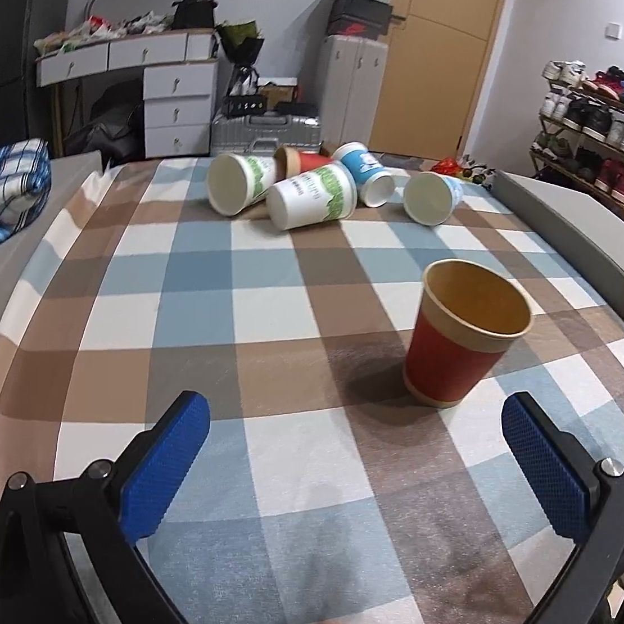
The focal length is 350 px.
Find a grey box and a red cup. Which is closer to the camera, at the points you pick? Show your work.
Grey box: pixel (247, 135), depth ≈ 127.5 cm
Red cup: pixel (488, 300), depth ≈ 22.2 cm
Comparison: 22.2 < 127.5
Answer: red cup
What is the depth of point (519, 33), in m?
1.63
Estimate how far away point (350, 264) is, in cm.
34.3
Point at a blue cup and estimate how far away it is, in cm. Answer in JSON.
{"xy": [375, 183], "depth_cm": 44.0}
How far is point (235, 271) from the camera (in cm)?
30.1
